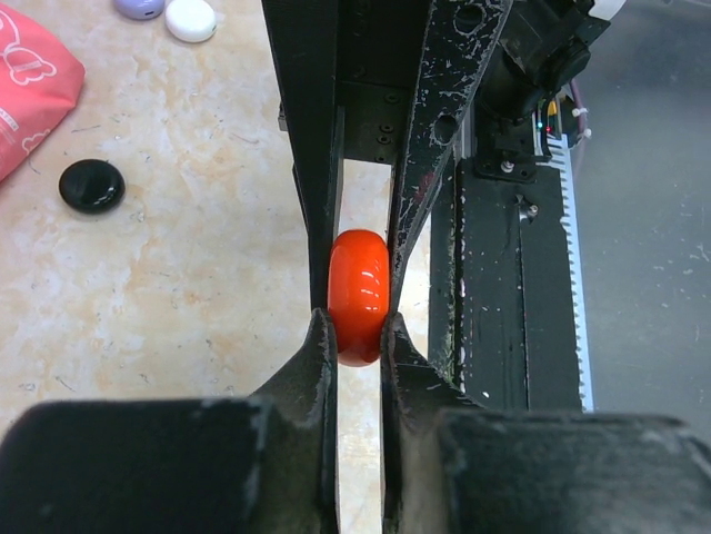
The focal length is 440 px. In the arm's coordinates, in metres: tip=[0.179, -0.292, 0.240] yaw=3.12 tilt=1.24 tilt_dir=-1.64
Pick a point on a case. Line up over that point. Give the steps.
Case: at (359, 294)
Going straight down, the gripper lands at: (363, 323)
Error right in the picture ≈ -0.004 m
Error up in the picture ≈ 0.005 m
Picture right, in the arm's axes = (cos(yaw), sin(yaw)) = (cos(3.12), sin(3.12)) = (-1.000, 0.022)
Picture up, in the arm's axes = (-sin(yaw), cos(yaw)) = (-0.022, -1.000)
Move = error right * picture right + error up * picture up = -0.004 * (-1.000, 0.022) + 0.005 * (-0.022, -1.000) = (0.004, -0.005) m
Target = tip + move = (0.179, -0.292) + (0.004, -0.005) = (0.183, -0.297) m
Distance to move = sqrt(0.004^2 + (-0.005)^2) = 0.006 m
Lined up before the move (within 0.02 m)? 0.006 < 0.02, so yes
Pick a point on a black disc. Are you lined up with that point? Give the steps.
Black disc: at (91, 186)
Going straight down, the gripper lands at: (363, 323)
Error right in the picture ≈ -0.205 m
Error up in the picture ≈ 0.155 m
Picture right, in the arm's axes = (cos(yaw), sin(yaw)) = (cos(3.12), sin(3.12)) = (-1.000, 0.022)
Picture up, in the arm's axes = (-sin(yaw), cos(yaw)) = (-0.022, -1.000)
Move = error right * picture right + error up * picture up = -0.205 * (-1.000, 0.022) + 0.155 * (-0.022, -1.000) = (0.202, -0.160) m
Target = tip + move = (0.179, -0.292) + (0.202, -0.160) = (0.381, -0.452) m
Distance to move = sqrt(0.202^2 + (-0.160)^2) = 0.258 m
Lined up (within 0.02 m)? 0.258 >= 0.02, so no
